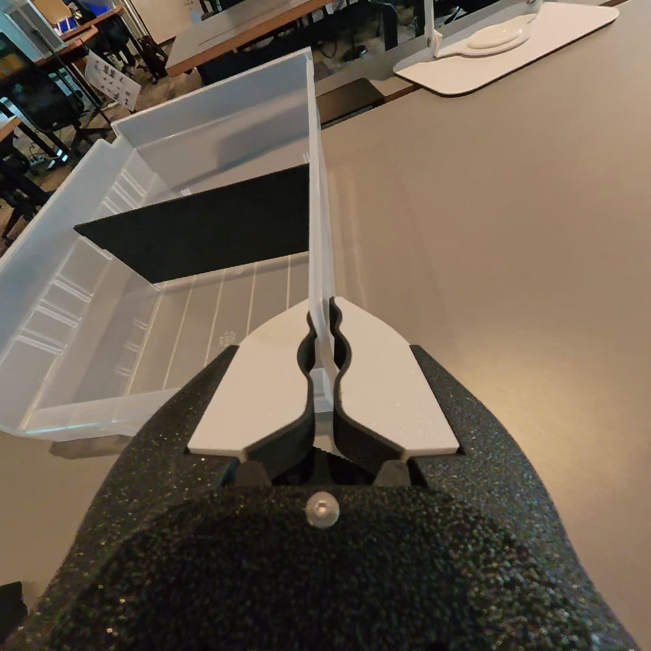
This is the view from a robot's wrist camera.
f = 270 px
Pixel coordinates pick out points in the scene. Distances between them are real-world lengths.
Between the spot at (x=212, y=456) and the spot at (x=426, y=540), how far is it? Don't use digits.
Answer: five centimetres
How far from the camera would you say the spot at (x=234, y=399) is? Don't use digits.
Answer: seven centimetres
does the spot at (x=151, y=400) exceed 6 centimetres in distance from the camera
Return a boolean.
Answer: true
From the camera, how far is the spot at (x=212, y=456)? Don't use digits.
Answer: six centimetres
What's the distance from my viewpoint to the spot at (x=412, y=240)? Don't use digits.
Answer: twenty-three centimetres
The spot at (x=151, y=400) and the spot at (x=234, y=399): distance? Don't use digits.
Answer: ten centimetres
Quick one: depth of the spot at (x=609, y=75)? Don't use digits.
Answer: twenty-seven centimetres
